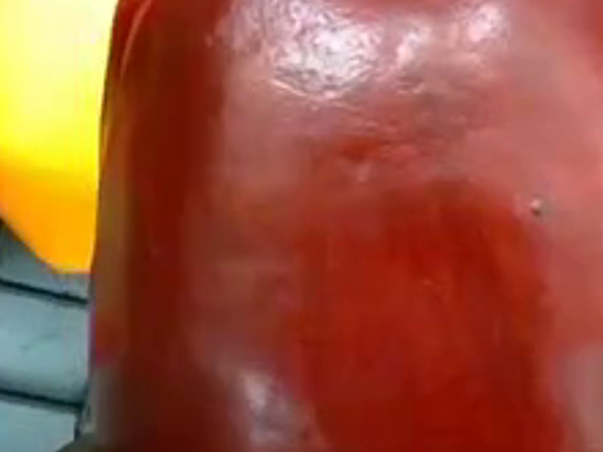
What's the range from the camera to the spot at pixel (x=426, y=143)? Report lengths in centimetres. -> roughly 7.3 centimetres
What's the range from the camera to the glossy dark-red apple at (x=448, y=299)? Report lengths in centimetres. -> roughly 7.1 centimetres
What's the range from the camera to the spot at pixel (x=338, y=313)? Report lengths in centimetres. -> roughly 7.2 centimetres
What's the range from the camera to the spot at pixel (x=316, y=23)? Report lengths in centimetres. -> roughly 7.5 centimetres
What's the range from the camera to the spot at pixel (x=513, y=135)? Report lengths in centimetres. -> roughly 7.3 centimetres
